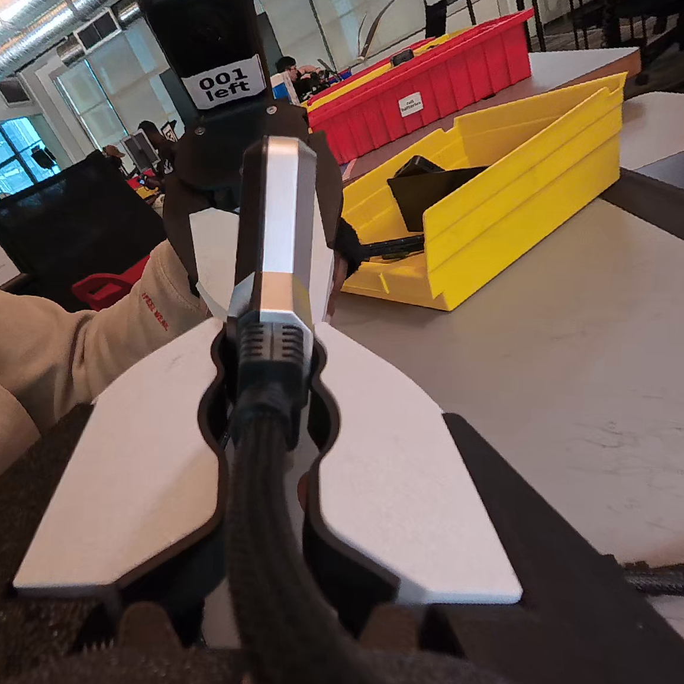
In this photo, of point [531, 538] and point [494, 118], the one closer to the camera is point [531, 538].
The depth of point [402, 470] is 0.083 m.
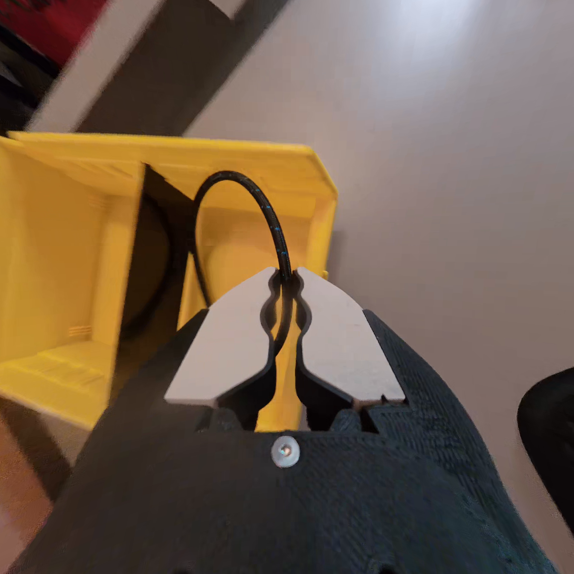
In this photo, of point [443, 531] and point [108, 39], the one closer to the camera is point [443, 531].
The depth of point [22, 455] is 0.289 m.
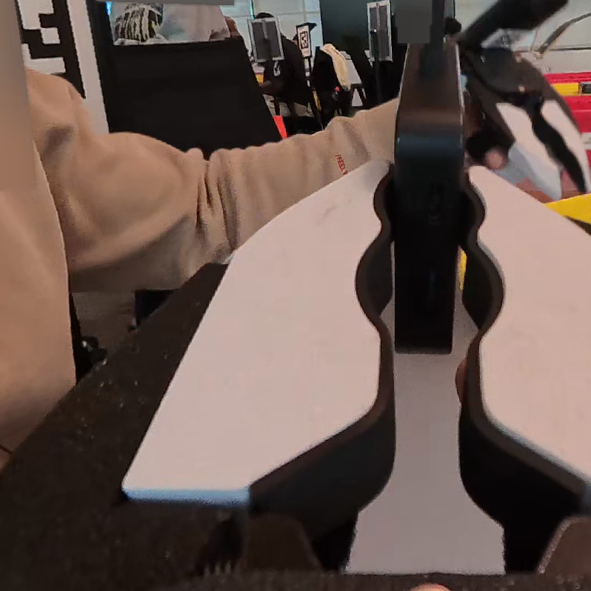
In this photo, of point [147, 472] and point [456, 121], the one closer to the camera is point [147, 472].
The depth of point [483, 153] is 0.470 m.
